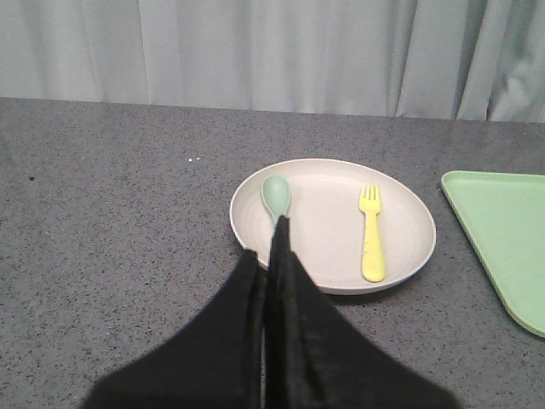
From the viewpoint, the point at 441,310 is farther than the point at 192,356 by approximately 33.3 cm.
The distance between the camera and the point at 327,279 comes out to 42.6 cm.
Depth comparison of the point at 530,254 and the point at 29,64: the farther is the point at 29,64.
Between the point at 8,179 and the point at 41,25, the greater distance from the camera belongs to the point at 41,25.
